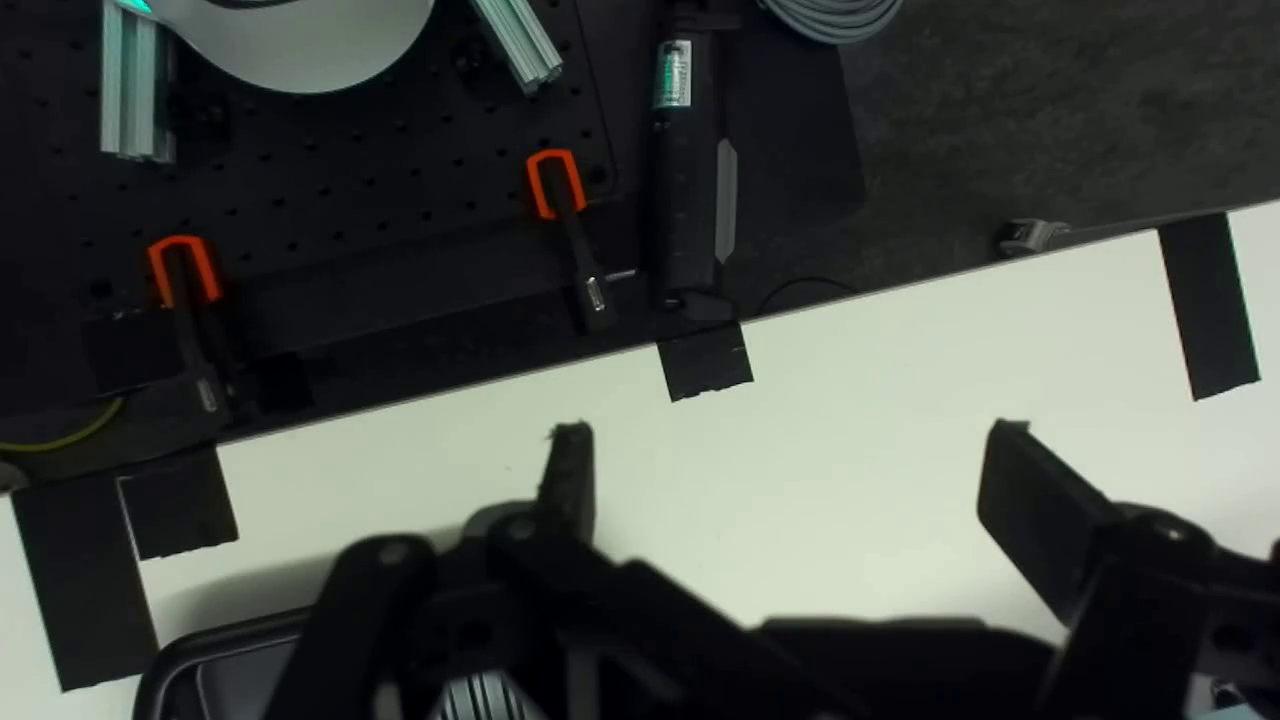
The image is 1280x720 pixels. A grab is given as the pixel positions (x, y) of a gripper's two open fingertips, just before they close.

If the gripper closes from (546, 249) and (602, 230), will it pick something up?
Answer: Yes

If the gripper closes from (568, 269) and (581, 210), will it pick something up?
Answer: No

